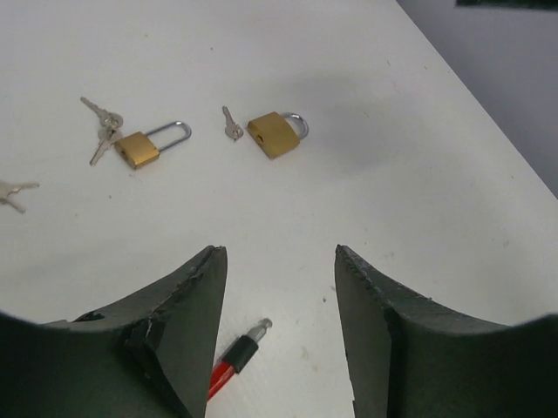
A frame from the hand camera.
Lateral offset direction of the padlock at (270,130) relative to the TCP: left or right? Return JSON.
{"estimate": "left"}
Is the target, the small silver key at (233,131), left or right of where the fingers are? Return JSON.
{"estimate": "left"}
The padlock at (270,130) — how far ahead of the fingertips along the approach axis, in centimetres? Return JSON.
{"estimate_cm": 22.3}
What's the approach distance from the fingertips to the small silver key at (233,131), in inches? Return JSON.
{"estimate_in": 8.7}
